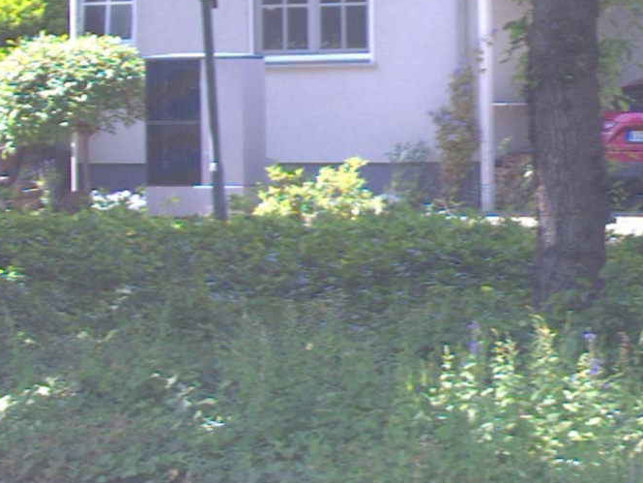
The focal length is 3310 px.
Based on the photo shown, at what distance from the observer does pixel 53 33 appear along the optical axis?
36.3m

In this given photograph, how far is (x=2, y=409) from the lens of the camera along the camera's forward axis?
549 inches

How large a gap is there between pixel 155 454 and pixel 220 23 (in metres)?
23.8

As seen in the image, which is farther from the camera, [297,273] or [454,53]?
[454,53]

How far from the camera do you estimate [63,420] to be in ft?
43.7

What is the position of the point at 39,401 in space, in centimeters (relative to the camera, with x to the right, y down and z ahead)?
(-115, 65, 1373)

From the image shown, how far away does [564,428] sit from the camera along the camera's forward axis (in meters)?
11.7

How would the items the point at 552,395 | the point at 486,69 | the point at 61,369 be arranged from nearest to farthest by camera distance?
the point at 552,395 → the point at 61,369 → the point at 486,69

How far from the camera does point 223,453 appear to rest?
41.0ft

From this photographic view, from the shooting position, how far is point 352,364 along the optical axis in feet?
46.7

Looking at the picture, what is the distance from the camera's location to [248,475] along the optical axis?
12119 mm

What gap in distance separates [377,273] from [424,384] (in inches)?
259

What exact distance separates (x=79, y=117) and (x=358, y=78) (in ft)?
12.0

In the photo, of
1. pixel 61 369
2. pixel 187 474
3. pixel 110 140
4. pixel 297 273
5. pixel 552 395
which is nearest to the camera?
pixel 187 474

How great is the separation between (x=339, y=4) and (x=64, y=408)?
2241 cm

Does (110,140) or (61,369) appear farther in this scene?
(110,140)

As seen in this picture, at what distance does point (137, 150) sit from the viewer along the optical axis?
36733mm

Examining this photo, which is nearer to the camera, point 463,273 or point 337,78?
point 463,273

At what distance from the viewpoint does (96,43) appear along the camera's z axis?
33.7 m

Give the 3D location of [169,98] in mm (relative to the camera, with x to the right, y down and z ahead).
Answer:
(-1552, -1458, 34030)

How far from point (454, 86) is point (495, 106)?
23.5 inches

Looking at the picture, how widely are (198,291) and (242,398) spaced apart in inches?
200

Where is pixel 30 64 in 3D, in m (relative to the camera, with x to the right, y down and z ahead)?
(-2.94, -1.78, 33.80)
